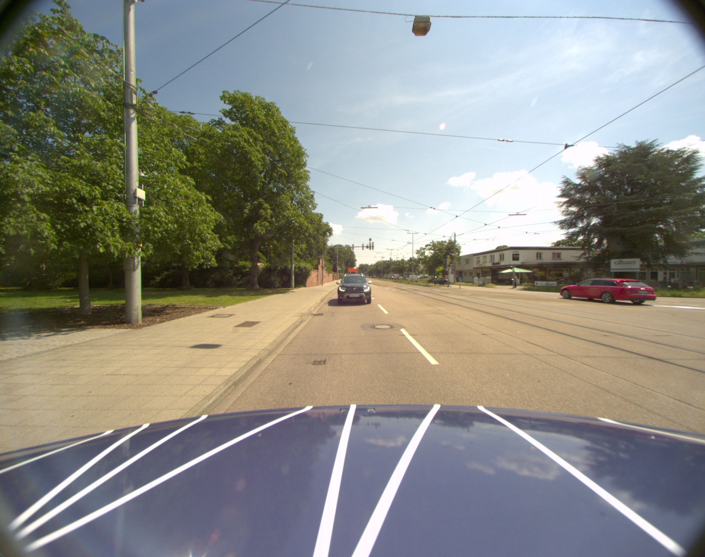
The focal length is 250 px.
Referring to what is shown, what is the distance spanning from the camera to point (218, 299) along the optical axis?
15.0 metres

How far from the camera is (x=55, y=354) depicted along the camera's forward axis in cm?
500

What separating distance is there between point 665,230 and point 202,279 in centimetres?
5347

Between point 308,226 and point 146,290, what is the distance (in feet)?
55.6

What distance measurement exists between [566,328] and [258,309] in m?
11.7

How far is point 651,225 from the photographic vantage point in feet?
87.8

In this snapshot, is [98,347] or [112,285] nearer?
[98,347]

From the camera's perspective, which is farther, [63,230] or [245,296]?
[245,296]

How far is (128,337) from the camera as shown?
636 cm

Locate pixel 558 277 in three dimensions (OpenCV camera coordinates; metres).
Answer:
(34.33, -0.72, 41.48)

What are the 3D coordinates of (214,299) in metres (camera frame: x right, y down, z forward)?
(-8.28, 1.05, 14.70)

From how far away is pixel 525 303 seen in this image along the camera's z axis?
15343mm

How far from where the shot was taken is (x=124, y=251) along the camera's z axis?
643cm

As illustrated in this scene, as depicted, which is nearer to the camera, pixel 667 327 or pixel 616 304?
pixel 667 327

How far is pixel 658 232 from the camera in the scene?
2805 cm

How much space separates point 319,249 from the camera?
3115 inches

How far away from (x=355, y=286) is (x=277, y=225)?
7515mm

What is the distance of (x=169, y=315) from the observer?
9.65 m

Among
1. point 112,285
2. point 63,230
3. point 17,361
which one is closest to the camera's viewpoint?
point 17,361

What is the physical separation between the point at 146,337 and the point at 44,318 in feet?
19.4

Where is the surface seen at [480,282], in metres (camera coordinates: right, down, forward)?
(22.42, 0.24, 43.94)

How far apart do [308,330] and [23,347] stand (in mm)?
6207

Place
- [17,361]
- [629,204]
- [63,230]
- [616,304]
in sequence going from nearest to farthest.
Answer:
1. [17,361]
2. [63,230]
3. [616,304]
4. [629,204]
